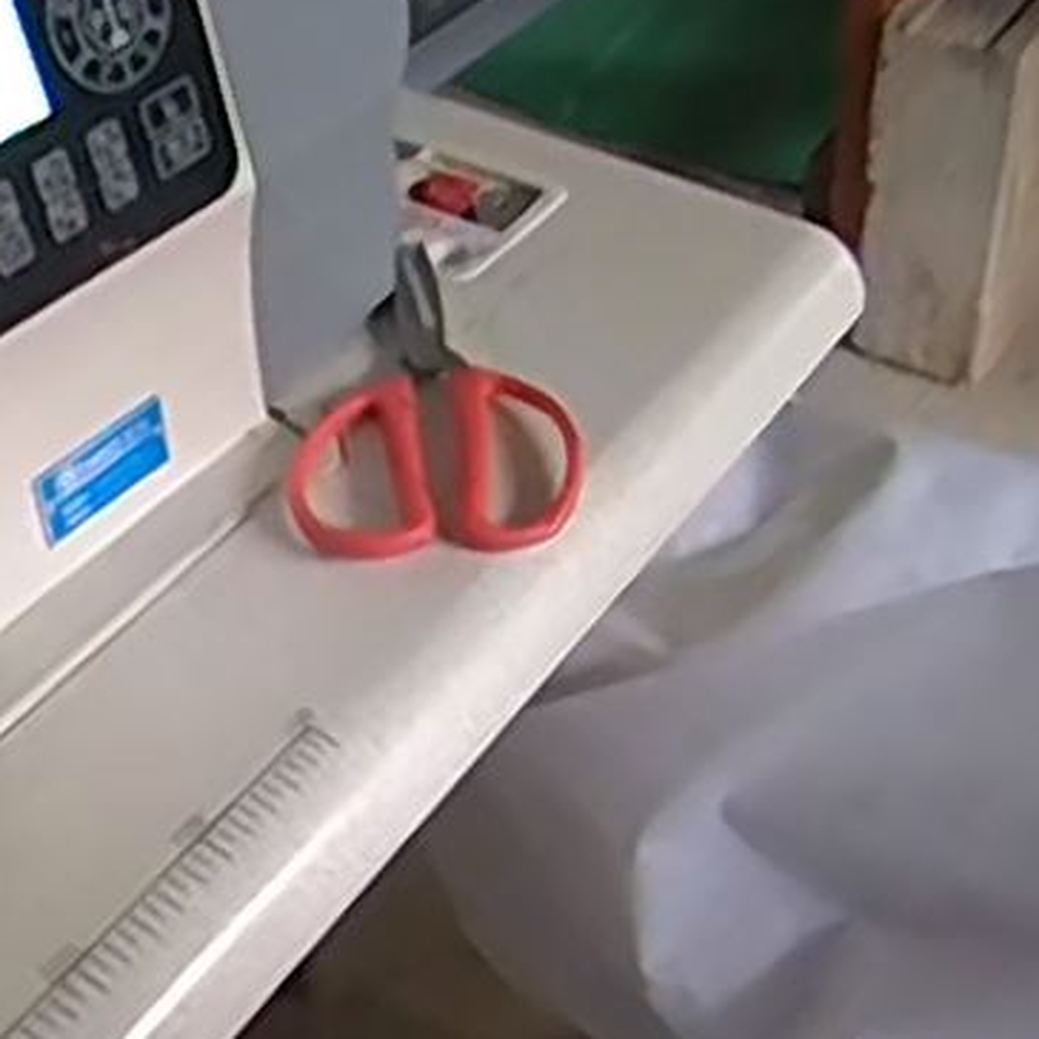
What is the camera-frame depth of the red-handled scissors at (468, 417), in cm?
68.3
